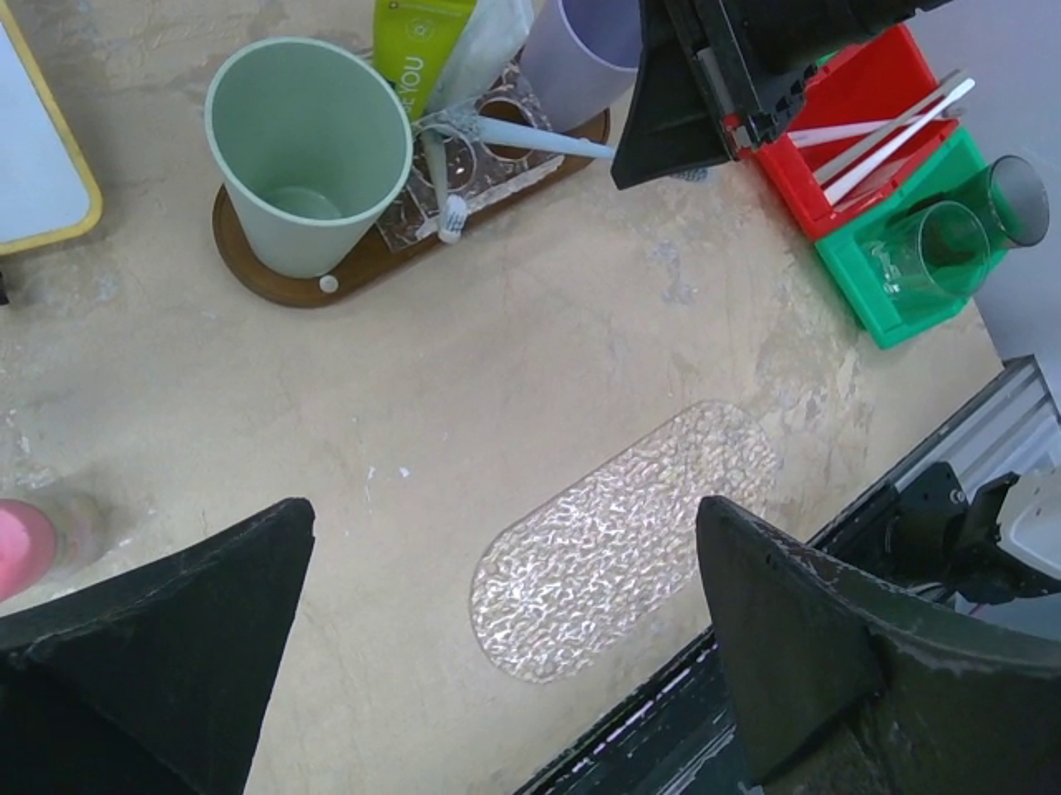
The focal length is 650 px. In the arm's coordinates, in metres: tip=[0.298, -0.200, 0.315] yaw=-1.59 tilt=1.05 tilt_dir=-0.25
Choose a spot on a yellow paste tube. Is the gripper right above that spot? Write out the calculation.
Yellow paste tube: pixel (418, 32)
Where the gripper would land: (350, 512)
Error right in the image ≈ 0.002 m
Error up in the image ≈ 0.226 m
Image right, in the arm's axes = (cos(yaw), sin(yaw)) = (cos(-1.59), sin(-1.59)) = (-0.019, -1.000)
Image up, in the arm's axes = (-sin(yaw), cos(yaw)) = (1.000, -0.019)
Move = error right · image right + error up · image up = 0.002 · (-0.019, -1.000) + 0.226 · (1.000, -0.019) = (0.226, -0.006) m
Goal = tip + move = (0.298, -0.200) + (0.226, -0.006) = (0.524, -0.206) m
Distance to move = √(0.226² + (-0.006)²) = 0.226 m
Lined up (within 0.02 m)? 0.226 ≥ 0.02, so no
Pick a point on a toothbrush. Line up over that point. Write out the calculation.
Toothbrush: pixel (455, 214)
Where the gripper would land: (350, 512)
Error right in the image ≈ 0.018 m
Error up in the image ≈ 0.130 m
Image right, in the arm's axes = (cos(yaw), sin(yaw)) = (cos(-1.59), sin(-1.59)) = (-0.019, -1.000)
Image up, in the arm's axes = (-sin(yaw), cos(yaw)) = (1.000, -0.019)
Move = error right · image right + error up · image up = 0.018 · (-0.019, -1.000) + 0.130 · (1.000, -0.019) = (0.130, -0.020) m
Goal = tip + move = (0.298, -0.200) + (0.130, -0.020) = (0.428, -0.220) m
Distance to move = √(0.130² + (-0.020)²) = 0.132 m
Lined up before moving (within 0.02 m)? 0.132 ≥ 0.02, so no
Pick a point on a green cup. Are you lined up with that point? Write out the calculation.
Green cup: pixel (307, 128)
Where the gripper would land: (350, 512)
Error right in the image ≈ -0.044 m
Error up in the image ≈ 0.201 m
Image right, in the arm's axes = (cos(yaw), sin(yaw)) = (cos(-1.59), sin(-1.59)) = (-0.019, -1.000)
Image up, in the arm's axes = (-sin(yaw), cos(yaw)) = (1.000, -0.019)
Move = error right · image right + error up · image up = -0.044 · (-0.019, -1.000) + 0.201 · (1.000, -0.019) = (0.202, 0.040) m
Goal = tip + move = (0.298, -0.200) + (0.202, 0.040) = (0.500, -0.160) m
Distance to move = √(0.202² + 0.040²) = 0.206 m
Lined up (within 0.02 m)? 0.206 ≥ 0.02, so no
